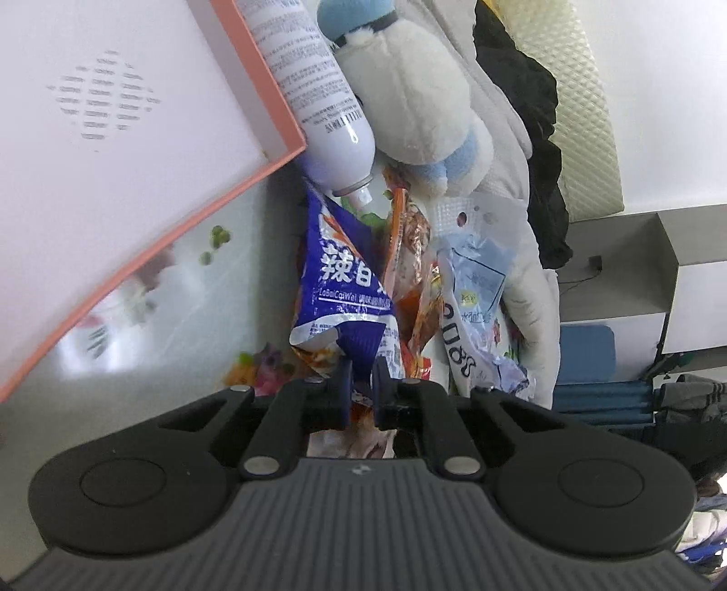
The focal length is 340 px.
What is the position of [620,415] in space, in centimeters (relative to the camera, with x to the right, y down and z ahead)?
(176.6, 88.9, 172.8)

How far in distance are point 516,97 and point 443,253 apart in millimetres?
483

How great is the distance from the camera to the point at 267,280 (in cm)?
20.7

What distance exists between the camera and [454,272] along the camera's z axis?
404mm

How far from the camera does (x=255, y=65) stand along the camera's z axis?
17.3 cm

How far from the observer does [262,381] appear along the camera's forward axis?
19.5 cm

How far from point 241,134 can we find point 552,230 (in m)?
0.698

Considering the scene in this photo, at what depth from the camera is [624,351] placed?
5.545ft

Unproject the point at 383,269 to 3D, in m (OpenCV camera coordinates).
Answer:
(0.015, -0.013, 0.259)

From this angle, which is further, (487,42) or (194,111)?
(487,42)

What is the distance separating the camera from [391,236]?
26.2cm

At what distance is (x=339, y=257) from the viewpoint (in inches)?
6.91

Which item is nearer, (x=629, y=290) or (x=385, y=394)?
(x=385, y=394)

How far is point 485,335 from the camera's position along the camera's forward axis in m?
0.421

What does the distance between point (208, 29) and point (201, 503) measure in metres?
0.249

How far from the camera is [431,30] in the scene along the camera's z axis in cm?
33.9

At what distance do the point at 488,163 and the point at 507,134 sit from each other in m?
0.169

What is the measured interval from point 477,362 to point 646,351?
210.3 cm

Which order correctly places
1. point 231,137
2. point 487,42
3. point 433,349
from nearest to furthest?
point 231,137 → point 433,349 → point 487,42

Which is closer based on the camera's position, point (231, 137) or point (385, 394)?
point (385, 394)

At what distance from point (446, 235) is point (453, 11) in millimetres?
473

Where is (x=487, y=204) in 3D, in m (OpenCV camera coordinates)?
(0.159, -0.106, 0.414)

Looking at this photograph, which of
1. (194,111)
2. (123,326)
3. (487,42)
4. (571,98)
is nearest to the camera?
(123,326)
